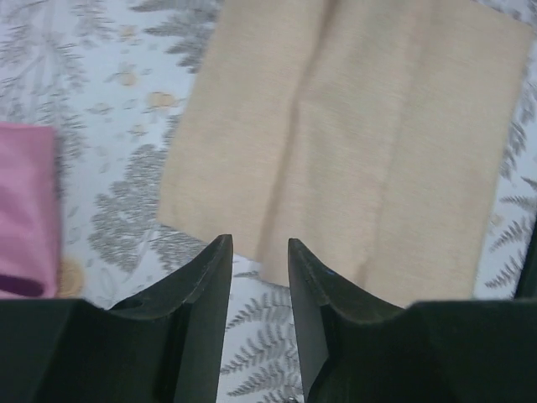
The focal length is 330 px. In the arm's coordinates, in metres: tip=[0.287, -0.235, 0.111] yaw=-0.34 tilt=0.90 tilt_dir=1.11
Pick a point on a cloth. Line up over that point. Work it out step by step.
Cloth: pixel (352, 151)
Going straight down, the gripper lands at: (241, 230)
Gap right in the image: about 0.085 m
Gap up in the image: about 0.060 m
Image right, in the arm's axes = (cos(yaw), sin(yaw)) = (cos(-0.34), sin(-0.34)) = (0.943, -0.333)
Image up, in the arm's axes = (-sin(yaw), cos(yaw)) = (0.333, 0.943)
Move = gap right * image right + gap up * image up = 0.085 * (0.943, -0.333) + 0.060 * (0.333, 0.943) = (0.100, 0.028) m
Target = tip + move = (0.287, -0.235) + (0.100, 0.028) = (0.387, -0.207) m
Length of the move = sqrt(0.100^2 + 0.028^2) = 0.104 m
Already lined up (within 0.02 m)? 0.104 >= 0.02, so no
